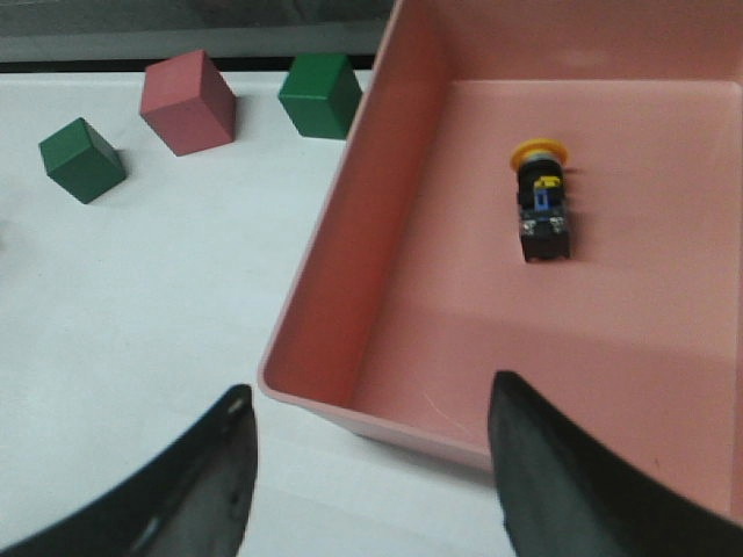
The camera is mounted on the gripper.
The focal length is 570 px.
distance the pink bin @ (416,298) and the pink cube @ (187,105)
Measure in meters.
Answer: About 0.263 metres.
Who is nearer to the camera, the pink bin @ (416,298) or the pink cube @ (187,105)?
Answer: The pink bin.
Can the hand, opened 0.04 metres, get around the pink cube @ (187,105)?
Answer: No.
